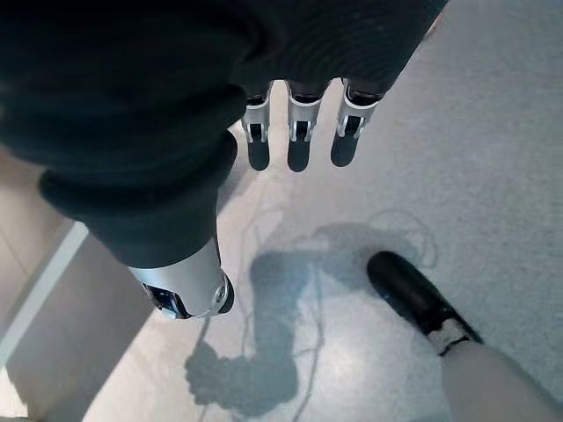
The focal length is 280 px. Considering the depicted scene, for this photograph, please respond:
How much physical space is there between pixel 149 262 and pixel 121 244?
16 mm

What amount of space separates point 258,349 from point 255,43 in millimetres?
554

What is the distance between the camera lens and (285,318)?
1.756 feet

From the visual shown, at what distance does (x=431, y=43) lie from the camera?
0.576m

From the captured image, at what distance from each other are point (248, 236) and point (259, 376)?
0.275 metres

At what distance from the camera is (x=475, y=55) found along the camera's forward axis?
0.540 meters

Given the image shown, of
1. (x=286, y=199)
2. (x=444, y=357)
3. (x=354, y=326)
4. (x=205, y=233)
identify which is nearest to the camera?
(x=205, y=233)

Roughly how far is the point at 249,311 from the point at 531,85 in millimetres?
671

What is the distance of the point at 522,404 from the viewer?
17.8 cm

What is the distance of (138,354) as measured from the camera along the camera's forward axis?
63.4 cm

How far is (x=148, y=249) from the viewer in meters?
0.098

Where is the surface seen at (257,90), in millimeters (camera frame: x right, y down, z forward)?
(-5, -63, 131)

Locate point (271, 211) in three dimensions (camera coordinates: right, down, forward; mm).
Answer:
(7, -27, 598)

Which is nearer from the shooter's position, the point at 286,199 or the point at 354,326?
the point at 354,326

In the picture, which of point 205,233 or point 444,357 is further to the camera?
point 444,357

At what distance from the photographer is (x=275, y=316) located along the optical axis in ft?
1.781

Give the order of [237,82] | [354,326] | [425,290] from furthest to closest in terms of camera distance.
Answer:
[354,326], [425,290], [237,82]

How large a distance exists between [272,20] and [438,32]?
715mm

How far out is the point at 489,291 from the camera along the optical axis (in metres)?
0.445

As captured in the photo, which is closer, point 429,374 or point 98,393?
point 429,374

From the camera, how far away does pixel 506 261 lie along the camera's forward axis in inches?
17.60

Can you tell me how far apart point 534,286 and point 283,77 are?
553 millimetres

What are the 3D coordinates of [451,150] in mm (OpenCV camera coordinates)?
(337, -135, 512)
